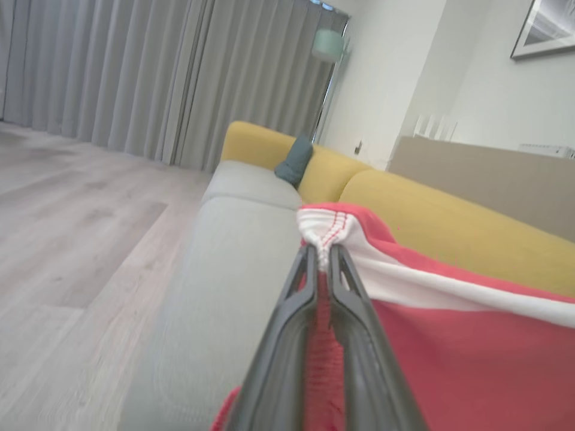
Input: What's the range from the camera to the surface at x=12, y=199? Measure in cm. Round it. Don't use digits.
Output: One hundred fifty-six centimetres.
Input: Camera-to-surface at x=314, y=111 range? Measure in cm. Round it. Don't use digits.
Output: Three hundred forty-five centimetres.
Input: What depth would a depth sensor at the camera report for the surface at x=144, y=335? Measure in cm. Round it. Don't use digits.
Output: Ninety-one centimetres.
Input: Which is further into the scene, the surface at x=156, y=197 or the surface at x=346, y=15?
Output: The surface at x=346, y=15.
